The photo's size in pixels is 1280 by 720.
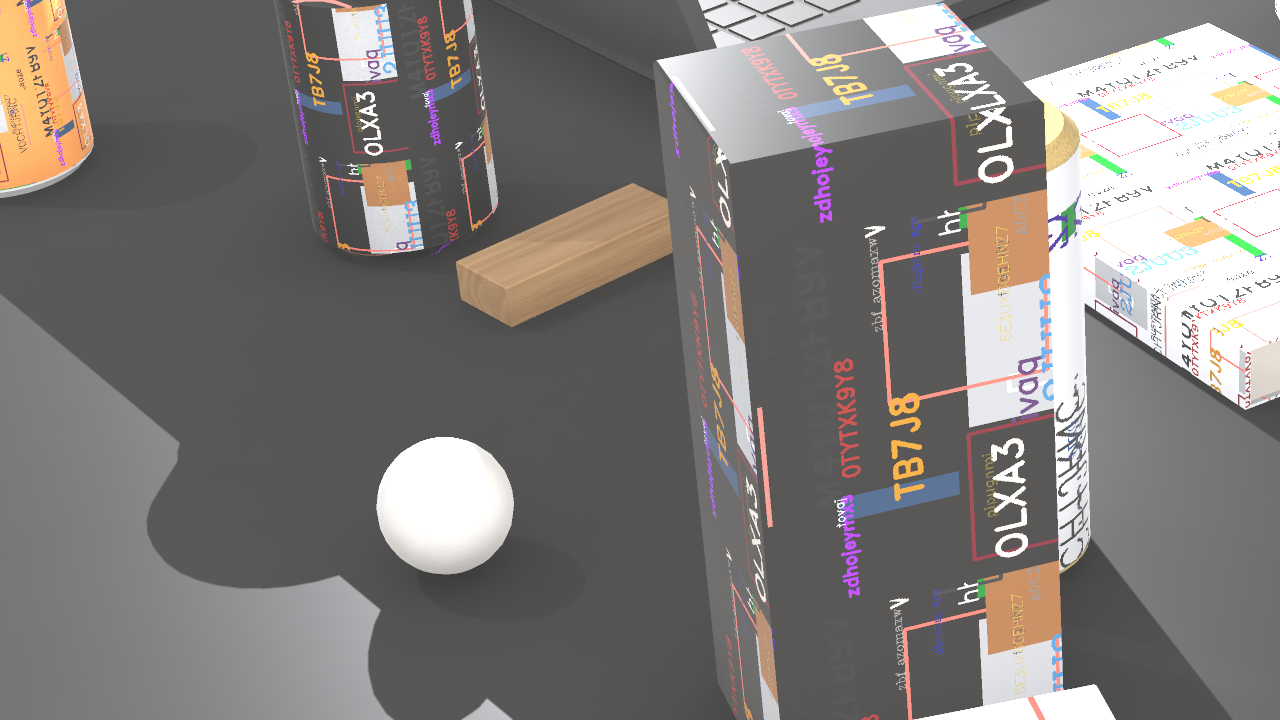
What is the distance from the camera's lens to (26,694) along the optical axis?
2.670ft

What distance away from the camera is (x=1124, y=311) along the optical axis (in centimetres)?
92.7

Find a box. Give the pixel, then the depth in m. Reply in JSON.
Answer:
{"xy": [868, 367], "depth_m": 0.673}

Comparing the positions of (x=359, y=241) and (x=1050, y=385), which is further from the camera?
(x=359, y=241)

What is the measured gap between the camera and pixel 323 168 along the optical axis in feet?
3.310

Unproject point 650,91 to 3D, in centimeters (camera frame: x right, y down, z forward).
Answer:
(0.4, -10.5, 112.8)

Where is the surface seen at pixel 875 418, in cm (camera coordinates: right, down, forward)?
(5.5, 1.4, 68.0)

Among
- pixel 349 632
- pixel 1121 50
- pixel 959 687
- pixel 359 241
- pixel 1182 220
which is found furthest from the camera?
pixel 1121 50

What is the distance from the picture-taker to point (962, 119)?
0.649 meters

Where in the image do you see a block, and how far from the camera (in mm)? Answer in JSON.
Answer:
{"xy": [567, 255], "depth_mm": 980}

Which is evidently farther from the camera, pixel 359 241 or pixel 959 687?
pixel 359 241

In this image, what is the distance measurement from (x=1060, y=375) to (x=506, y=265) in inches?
10.13

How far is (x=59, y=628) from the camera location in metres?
0.841

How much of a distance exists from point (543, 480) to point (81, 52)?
1.398ft

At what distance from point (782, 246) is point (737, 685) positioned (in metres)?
0.154

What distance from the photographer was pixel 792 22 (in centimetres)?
114.0

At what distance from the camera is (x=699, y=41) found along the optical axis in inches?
42.50

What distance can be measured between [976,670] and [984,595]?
2.2 cm

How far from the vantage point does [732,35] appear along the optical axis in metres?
1.137
